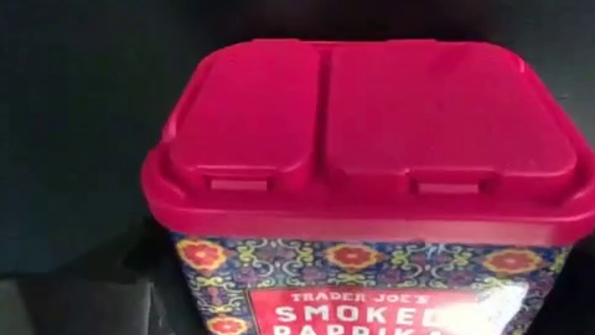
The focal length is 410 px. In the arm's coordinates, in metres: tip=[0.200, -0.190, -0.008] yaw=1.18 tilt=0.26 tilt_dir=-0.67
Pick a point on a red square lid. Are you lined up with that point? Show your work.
Red square lid: pixel (374, 130)
Going straight down, the gripper lands at: (349, 190)
Gap right in the image ≈ 0.001 m
Gap up in the image ≈ 0.042 m
Image right, in the arm's axes = (cos(yaw), sin(yaw)) = (cos(1.18), sin(1.18)) = (0.381, 0.925)
Image up, in the arm's axes = (-sin(yaw), cos(yaw)) = (-0.925, 0.381)
Move = gap right · image right + gap up · image up = 0.001 · (0.381, 0.925) + 0.042 · (-0.925, 0.381) = (-0.038, 0.017) m
New position = tip + move = (0.200, -0.190) + (-0.038, 0.017) = (0.162, -0.173) m
Length of the move = √((-0.038)² + 0.017²) = 0.042 m
Lined up (within 0.02 m)? 0.042 ≥ 0.02, so no
